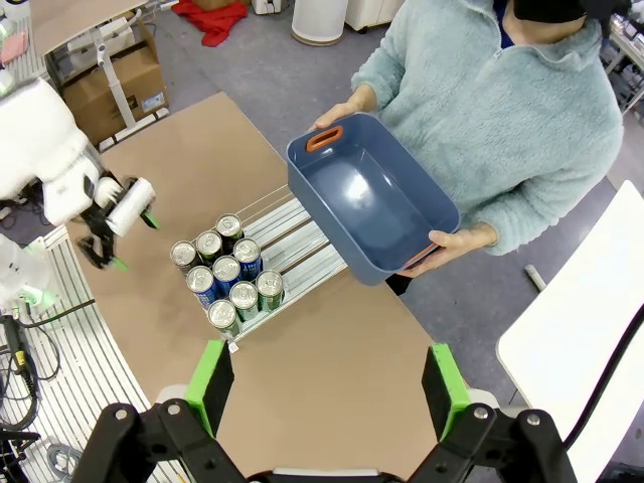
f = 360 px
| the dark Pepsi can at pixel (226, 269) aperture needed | 4.7 centimetres |
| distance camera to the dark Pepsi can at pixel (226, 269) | 65.9 centimetres |
